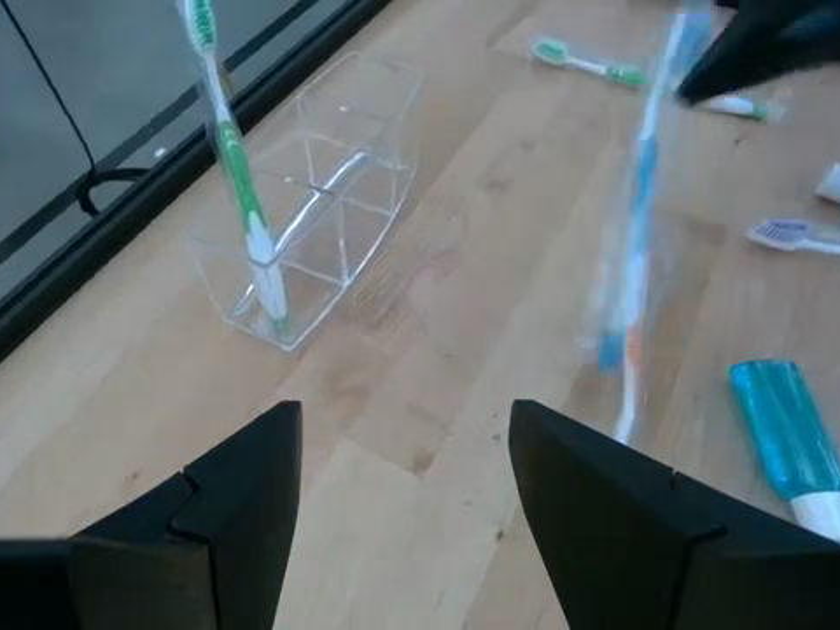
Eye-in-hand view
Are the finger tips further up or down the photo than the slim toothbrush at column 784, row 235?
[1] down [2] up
1
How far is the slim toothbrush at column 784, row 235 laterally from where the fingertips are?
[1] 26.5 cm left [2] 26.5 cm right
2
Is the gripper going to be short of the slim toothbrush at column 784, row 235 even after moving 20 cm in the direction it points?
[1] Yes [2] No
1
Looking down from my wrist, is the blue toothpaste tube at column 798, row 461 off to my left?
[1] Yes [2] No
2
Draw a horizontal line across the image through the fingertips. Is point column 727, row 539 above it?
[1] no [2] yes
1
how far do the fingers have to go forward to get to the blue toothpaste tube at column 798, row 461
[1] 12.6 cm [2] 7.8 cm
1
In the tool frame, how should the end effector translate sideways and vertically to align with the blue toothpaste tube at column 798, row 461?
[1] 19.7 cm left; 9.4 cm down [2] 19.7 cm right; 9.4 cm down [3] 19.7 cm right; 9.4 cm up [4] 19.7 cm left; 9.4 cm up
2
